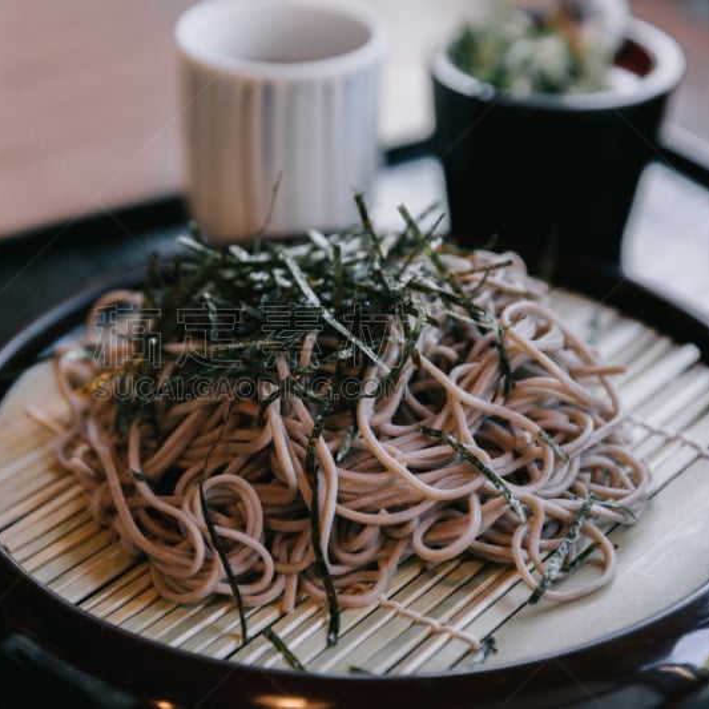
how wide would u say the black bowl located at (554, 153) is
Approximately 8.7 centimetres.
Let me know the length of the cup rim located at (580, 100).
8.1 centimetres.
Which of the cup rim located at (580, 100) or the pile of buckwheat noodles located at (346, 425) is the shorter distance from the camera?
Pretty sure it's the pile of buckwheat noodles.
